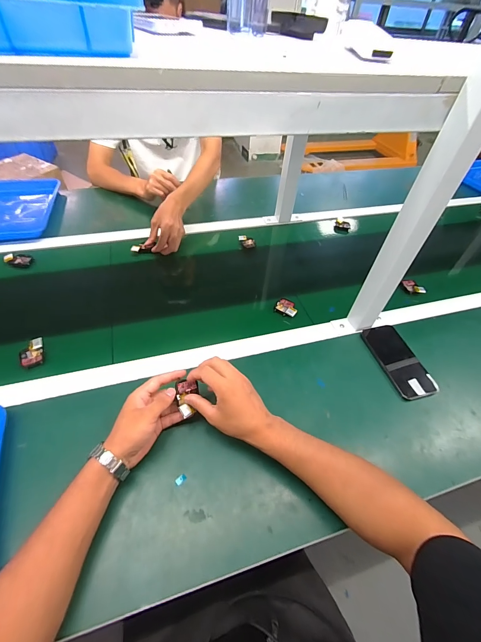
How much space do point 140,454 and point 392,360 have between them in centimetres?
46.4

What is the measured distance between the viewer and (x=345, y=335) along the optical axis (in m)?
0.609

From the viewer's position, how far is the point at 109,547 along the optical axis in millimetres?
359

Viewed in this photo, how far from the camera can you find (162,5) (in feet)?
2.115

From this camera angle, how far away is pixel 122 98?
26.4 centimetres

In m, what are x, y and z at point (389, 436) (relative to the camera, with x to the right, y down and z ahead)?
(0.240, 0.186, 0.473)

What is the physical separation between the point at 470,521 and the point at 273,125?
130.3 centimetres

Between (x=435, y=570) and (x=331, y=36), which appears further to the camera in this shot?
(x=331, y=36)

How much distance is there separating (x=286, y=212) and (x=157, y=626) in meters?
0.926

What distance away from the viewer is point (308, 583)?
515mm

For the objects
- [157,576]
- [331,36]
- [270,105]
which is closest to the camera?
[270,105]

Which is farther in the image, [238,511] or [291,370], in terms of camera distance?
[291,370]

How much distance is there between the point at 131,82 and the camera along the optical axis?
25.9 centimetres

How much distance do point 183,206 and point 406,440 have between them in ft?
2.337

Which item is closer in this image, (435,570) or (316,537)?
(435,570)

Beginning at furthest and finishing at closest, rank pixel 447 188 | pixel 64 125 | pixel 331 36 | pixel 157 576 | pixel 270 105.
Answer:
pixel 331 36, pixel 447 188, pixel 157 576, pixel 270 105, pixel 64 125

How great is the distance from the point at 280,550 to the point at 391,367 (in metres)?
0.357

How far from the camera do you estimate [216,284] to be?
4.443ft

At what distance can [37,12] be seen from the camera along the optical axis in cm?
23.4

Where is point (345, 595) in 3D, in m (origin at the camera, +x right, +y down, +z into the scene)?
(0.308, 0.805, 0.864)

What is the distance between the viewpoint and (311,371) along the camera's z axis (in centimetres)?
54.6

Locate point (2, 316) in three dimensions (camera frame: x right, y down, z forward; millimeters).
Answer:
(-1028, -18, 1272)

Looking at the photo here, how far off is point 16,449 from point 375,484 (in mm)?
491
